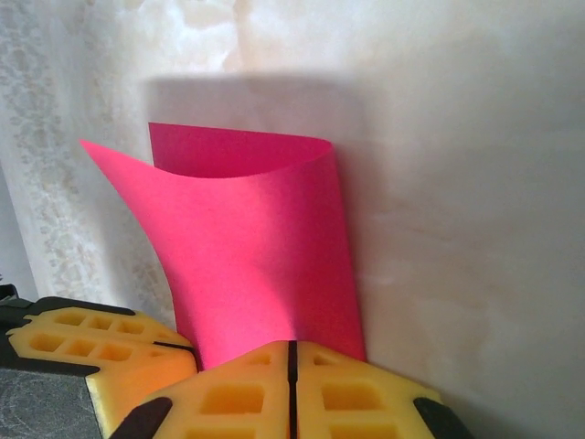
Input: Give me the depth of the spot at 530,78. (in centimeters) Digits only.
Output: 4.6
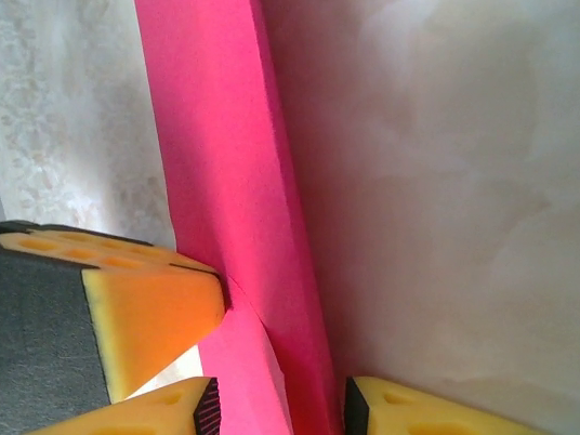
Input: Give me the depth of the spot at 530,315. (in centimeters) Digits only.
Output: 6.5
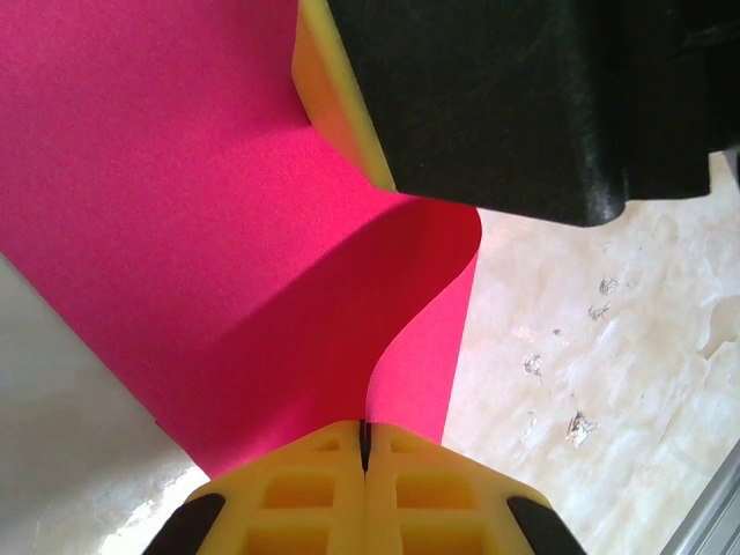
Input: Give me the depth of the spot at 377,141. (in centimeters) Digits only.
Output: 7.7
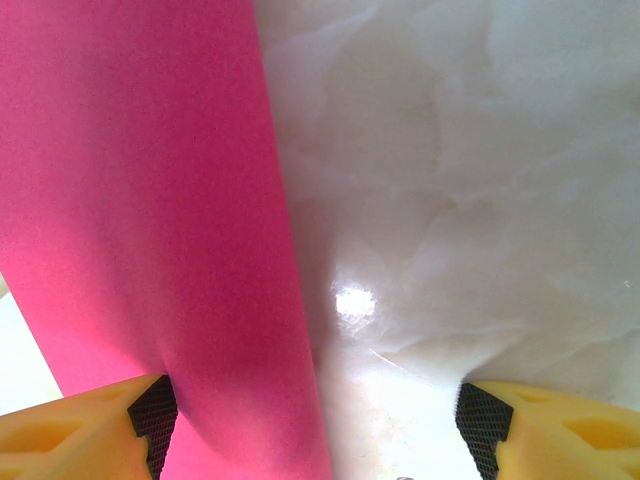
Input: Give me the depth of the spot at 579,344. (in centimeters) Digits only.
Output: 7.9
